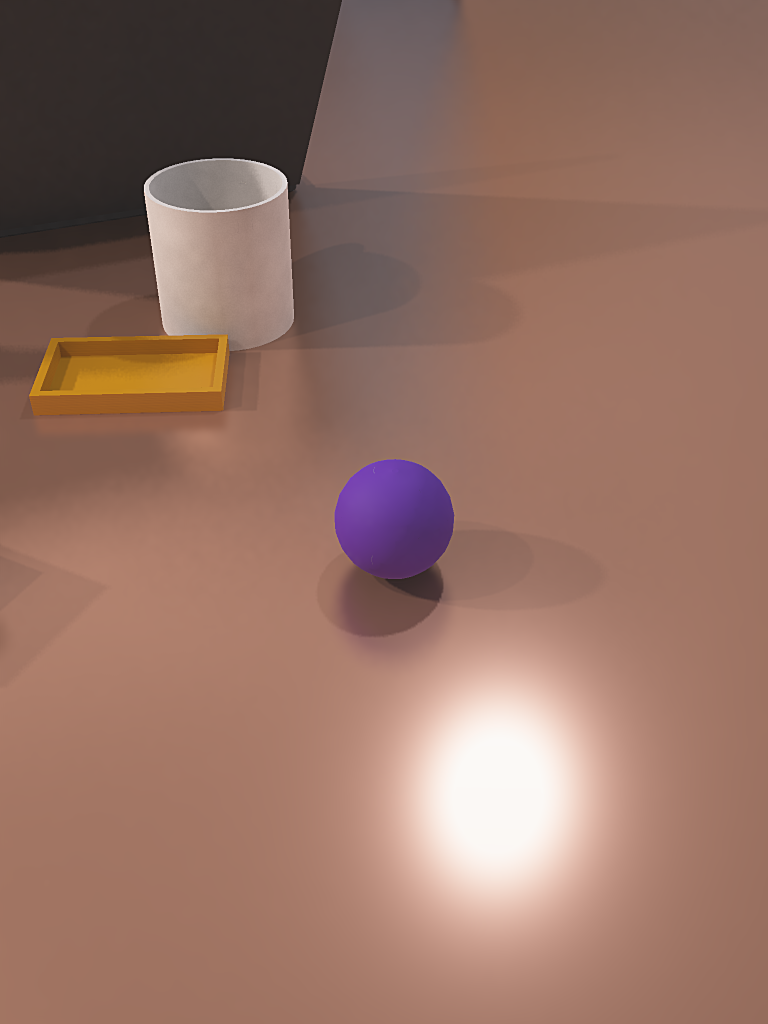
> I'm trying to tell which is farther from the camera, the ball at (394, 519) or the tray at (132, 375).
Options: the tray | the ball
the tray
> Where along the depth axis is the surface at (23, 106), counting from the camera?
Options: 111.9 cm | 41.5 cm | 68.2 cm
68.2 cm
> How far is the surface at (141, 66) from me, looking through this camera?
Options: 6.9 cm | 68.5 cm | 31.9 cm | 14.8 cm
68.5 cm
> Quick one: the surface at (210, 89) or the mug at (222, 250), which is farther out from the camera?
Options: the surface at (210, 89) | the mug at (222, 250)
the surface at (210, 89)
